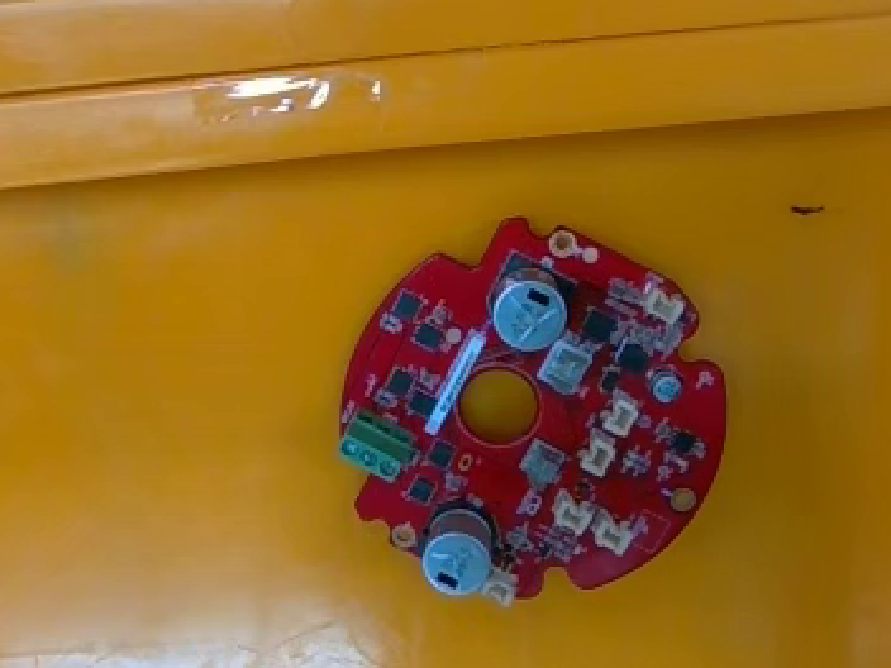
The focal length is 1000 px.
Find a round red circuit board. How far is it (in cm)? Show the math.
Location: (530, 408)
Edge pixels: (395, 287), (670, 541)
Apparent size = sqrt((670 - 395)^2 + (541 - 287)^2) = 374 px
True size: about 9.3 cm
Depth = focal length * true size / apparent size = 1000 * 9.3 / 374 = 24.9 cm
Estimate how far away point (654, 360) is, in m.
0.235
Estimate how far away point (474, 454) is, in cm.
24.6
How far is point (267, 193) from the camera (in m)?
0.235
